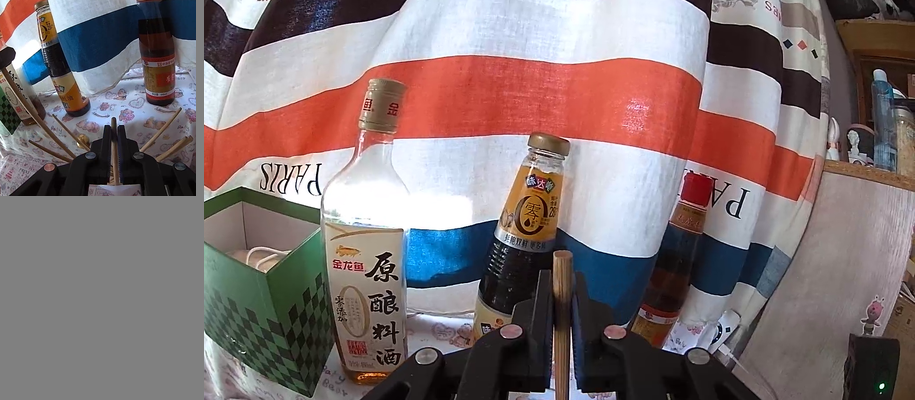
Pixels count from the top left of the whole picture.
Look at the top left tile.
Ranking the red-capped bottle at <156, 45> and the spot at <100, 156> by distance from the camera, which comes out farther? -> the red-capped bottle at <156, 45>
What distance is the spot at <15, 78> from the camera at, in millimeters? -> 244 mm
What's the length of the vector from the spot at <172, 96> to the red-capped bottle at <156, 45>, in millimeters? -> 107 mm
